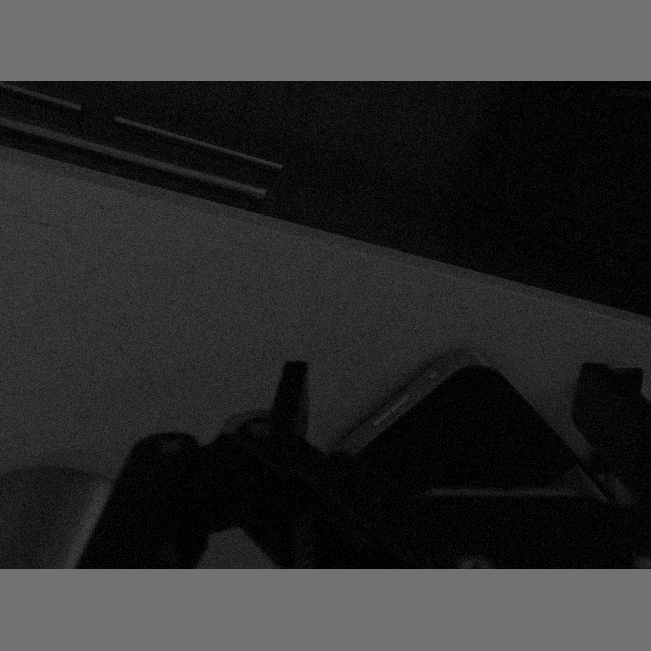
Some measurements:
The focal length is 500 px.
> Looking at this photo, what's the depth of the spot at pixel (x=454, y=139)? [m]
about 1.204 m
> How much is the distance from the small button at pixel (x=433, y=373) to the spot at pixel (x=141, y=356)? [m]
about 0.225 m
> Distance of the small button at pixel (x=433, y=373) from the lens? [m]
about 0.397 m
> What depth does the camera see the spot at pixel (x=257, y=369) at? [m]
about 0.396 m
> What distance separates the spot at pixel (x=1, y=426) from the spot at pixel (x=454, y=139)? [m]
about 1.123 m
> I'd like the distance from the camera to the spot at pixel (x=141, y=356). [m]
about 0.377 m
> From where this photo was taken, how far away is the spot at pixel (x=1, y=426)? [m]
about 0.388 m
